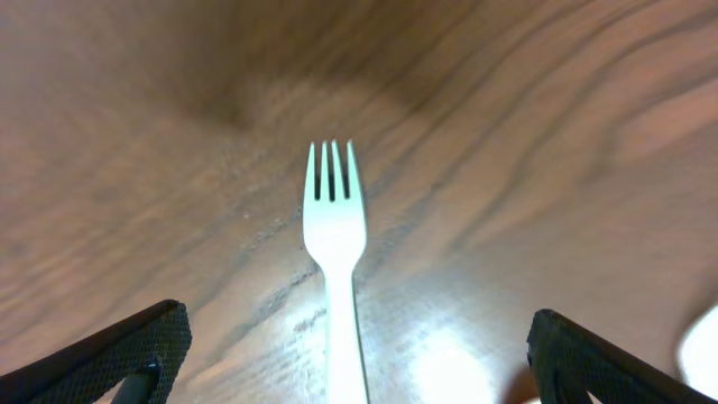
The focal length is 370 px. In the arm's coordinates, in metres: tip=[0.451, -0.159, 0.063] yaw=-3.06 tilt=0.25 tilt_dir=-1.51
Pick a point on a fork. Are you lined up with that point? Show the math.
Fork: at (332, 212)
Going straight down, the gripper lands at: (355, 248)
Error right in the picture ≈ -0.010 m
Error up in the picture ≈ 0.017 m
Picture right, in the arm's axes = (cos(yaw), sin(yaw)) = (cos(-3.06), sin(-3.06)) = (-0.997, -0.082)
Picture up, in the arm's axes = (-sin(yaw), cos(yaw)) = (0.082, -0.997)
Move = error right × picture right + error up × picture up = -0.010 × (-0.997, -0.082) + 0.017 × (0.082, -0.997) = (0.011, -0.016) m
Goal = tip + move = (0.451, -0.159) + (0.011, -0.016) = (0.462, -0.175) m
Length of the move = √(0.011² + (-0.016)²) = 0.019 m
Lined up (within 0.02 m)? 0.019 < 0.02, so yes
